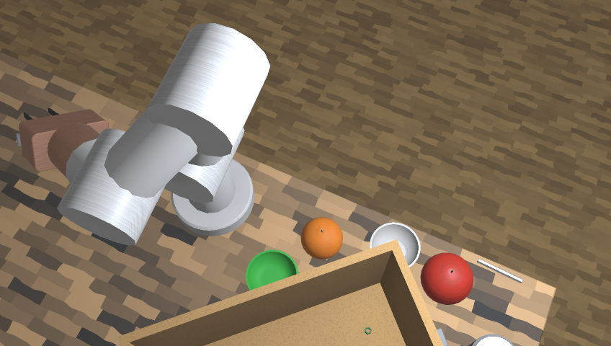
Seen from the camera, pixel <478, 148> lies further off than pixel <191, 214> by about 940 millimeters.
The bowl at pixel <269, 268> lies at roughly 967 millimeters from the camera.
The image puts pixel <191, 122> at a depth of 643 millimeters.
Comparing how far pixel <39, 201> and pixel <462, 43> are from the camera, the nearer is pixel <39, 201>.
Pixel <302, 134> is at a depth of 1946 millimeters.
